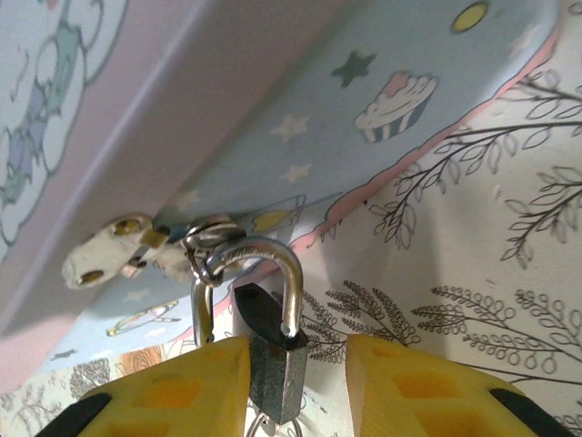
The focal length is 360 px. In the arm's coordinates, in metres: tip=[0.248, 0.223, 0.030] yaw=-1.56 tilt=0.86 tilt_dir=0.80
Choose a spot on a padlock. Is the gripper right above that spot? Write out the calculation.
Padlock: at (277, 355)
Going straight down, the gripper lands at: (298, 353)
Gap right in the picture: about -0.005 m
Gap up in the picture: about -0.001 m
Picture right, in the arm's axes = (cos(yaw), sin(yaw)) = (cos(-1.56), sin(-1.56)) = (0.011, -1.000)
Picture up, in the arm's axes = (-sin(yaw), cos(yaw)) = (1.000, 0.011)
Move = gap right * picture right + gap up * picture up = -0.005 * (0.011, -1.000) + (-0.001) * (1.000, 0.011) = (-0.001, 0.005) m
New position = tip + move = (0.248, 0.223) + (-0.001, 0.005) = (0.247, 0.228) m
Distance to move = sqrt((-0.001)^2 + 0.005^2) = 0.005 m
Lined up (within 0.02 m)? 0.005 < 0.02, so yes
